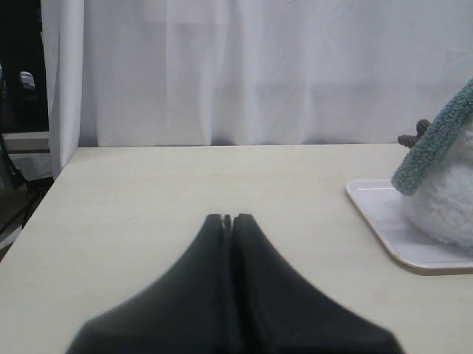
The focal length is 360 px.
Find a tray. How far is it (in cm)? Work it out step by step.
Pixel: (383, 228)
Endpoints: (349, 181), (451, 272)
Apparent size = sqrt((451 - 349)^2 + (272 - 181)^2) = 137 px
Actual size ≈ 19.6 cm
Distance = focal length * actual size / apparent size = 360 * 19.6 / 137 = 51.5 cm
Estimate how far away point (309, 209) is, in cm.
52.6
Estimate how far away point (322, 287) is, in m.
0.389
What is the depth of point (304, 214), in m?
0.510
